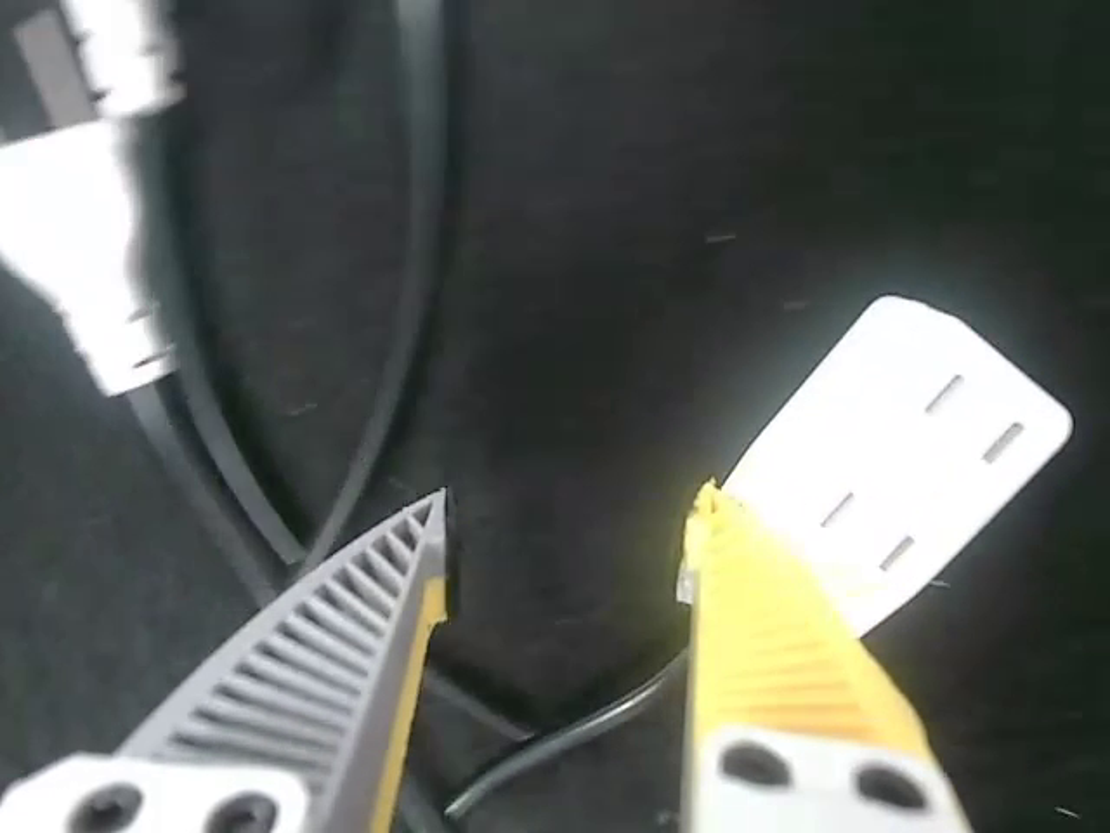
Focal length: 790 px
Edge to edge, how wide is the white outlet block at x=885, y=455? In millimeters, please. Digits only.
42
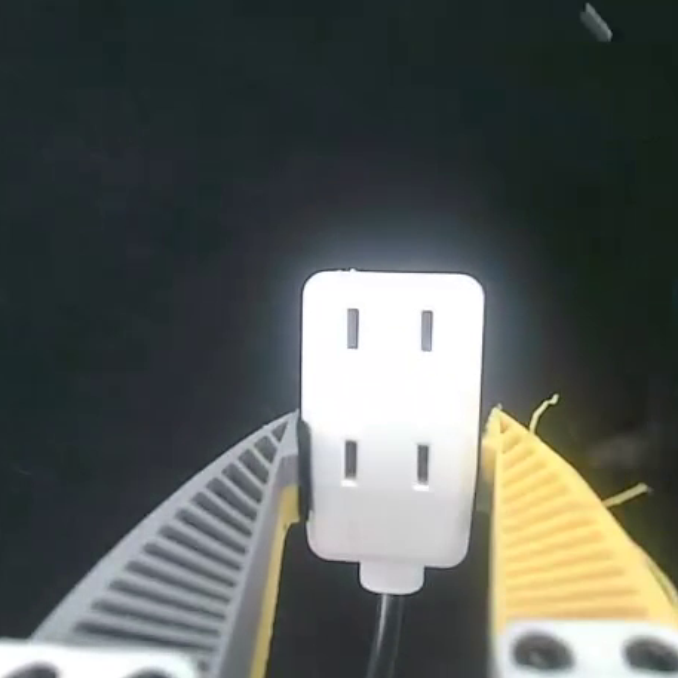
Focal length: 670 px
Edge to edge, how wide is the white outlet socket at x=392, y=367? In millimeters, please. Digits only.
33
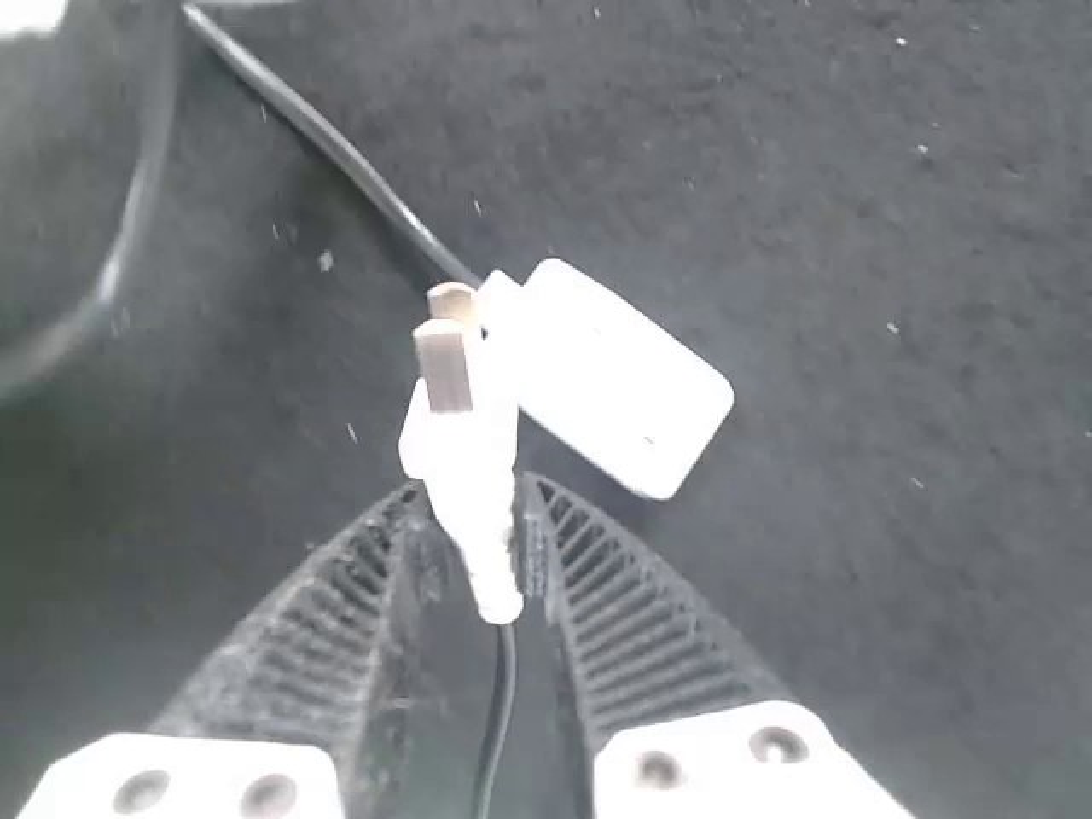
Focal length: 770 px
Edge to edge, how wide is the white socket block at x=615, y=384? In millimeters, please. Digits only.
32
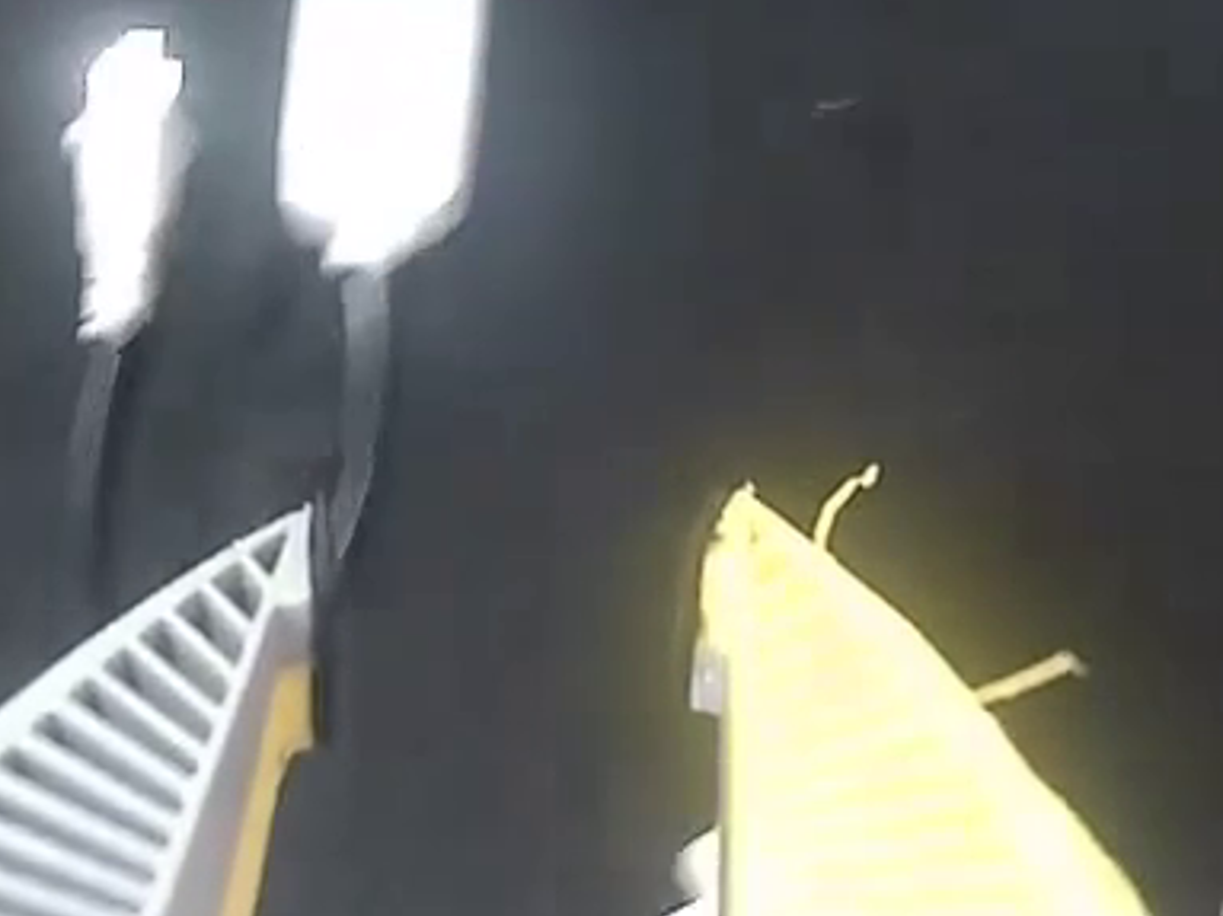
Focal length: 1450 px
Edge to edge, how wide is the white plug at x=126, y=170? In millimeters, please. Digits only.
21
